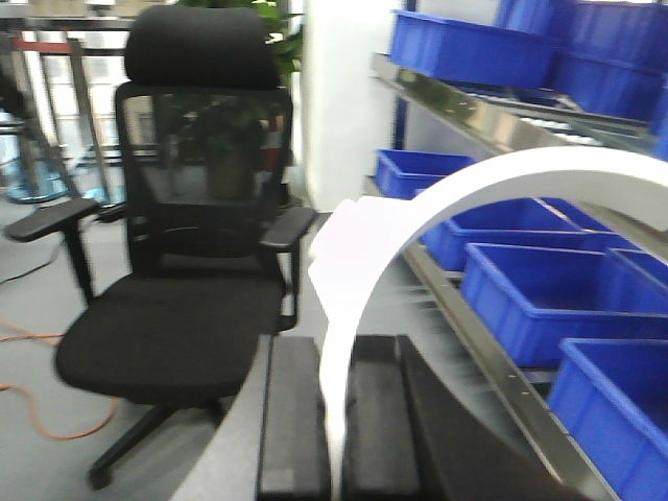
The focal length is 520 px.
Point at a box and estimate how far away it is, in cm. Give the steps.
Position in the image: (609, 397)
Endpoints: (607, 340), (607, 480)
Apparent size = 480 - 340 = 140 px
True size ≈ 25.0 cm
Distance from the camera = focal length · true size / apparent size = 520 · 25.0 / 140 = 92.9 cm
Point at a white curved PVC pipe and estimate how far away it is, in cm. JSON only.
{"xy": [367, 230], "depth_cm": 13.5}
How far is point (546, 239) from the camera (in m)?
1.544
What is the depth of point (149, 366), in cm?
110.4
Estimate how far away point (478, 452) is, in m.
0.075
